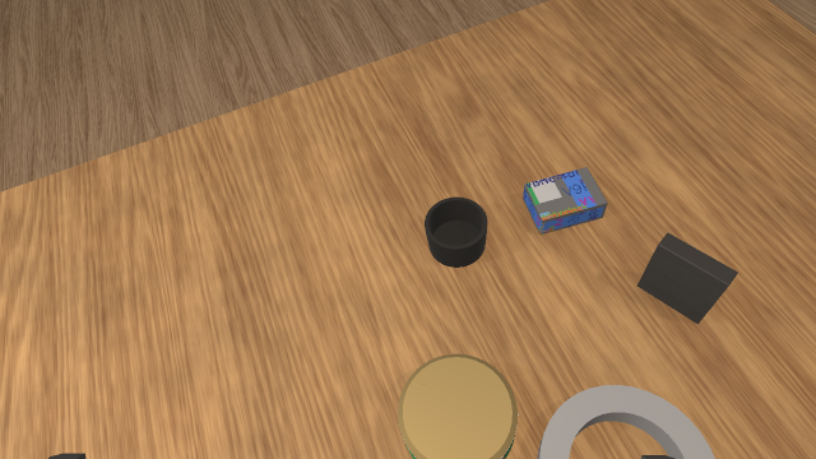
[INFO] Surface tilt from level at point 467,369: 0°
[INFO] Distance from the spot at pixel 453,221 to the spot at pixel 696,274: 20.6 cm
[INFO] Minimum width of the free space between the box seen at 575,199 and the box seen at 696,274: 6.5 cm
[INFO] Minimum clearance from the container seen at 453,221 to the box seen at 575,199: 4.7 cm
